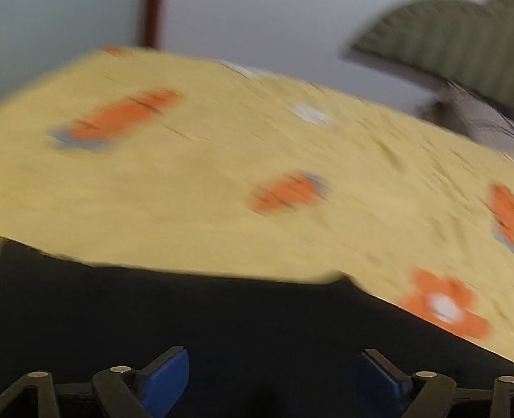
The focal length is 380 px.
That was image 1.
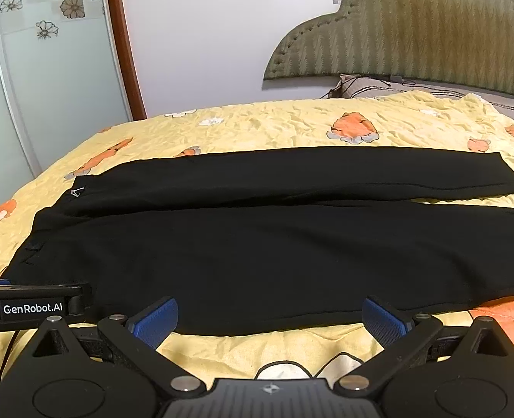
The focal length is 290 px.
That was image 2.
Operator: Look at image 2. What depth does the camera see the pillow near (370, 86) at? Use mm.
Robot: 1038
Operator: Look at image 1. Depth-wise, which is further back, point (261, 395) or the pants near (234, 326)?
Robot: pants near (234, 326)
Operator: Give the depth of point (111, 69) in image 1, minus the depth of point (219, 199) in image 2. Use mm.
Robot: 285
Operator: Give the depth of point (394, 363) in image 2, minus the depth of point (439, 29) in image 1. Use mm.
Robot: -1039
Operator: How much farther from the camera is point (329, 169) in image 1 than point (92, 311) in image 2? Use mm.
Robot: 242
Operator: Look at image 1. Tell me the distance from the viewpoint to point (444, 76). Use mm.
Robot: 1186
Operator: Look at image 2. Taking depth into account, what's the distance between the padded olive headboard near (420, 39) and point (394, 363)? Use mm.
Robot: 1566
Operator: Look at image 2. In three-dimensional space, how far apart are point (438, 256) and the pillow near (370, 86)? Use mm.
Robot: 1039
